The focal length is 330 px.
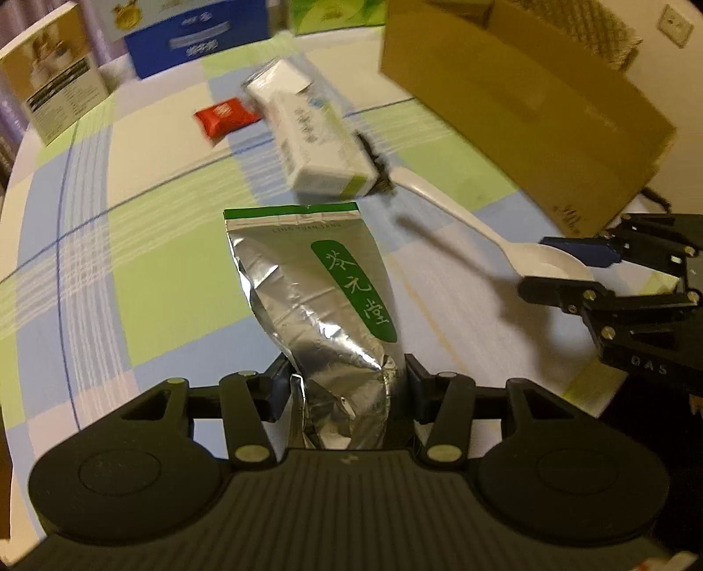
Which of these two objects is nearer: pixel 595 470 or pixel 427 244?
pixel 595 470

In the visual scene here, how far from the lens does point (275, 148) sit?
0.990 feet

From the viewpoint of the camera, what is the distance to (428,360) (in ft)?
0.714

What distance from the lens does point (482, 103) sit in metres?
0.273

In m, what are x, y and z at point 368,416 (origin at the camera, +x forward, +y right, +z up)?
(0.114, 0.007, -0.050)

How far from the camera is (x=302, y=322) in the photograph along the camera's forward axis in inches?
5.04

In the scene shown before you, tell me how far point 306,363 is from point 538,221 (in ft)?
0.891

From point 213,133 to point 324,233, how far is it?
22.6cm

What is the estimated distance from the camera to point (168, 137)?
12.03 inches

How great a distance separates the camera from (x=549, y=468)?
0.157ft

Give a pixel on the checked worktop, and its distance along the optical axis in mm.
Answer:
(132, 245), 245 mm

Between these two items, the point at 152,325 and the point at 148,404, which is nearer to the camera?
the point at 148,404

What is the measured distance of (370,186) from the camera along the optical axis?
0.266 metres

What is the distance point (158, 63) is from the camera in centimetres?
35.5

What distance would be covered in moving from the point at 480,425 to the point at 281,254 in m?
0.172

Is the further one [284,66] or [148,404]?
[284,66]

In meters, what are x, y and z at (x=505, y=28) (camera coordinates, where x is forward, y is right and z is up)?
(0.345, 0.239, 0.385)

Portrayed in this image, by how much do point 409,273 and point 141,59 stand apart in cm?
49.3
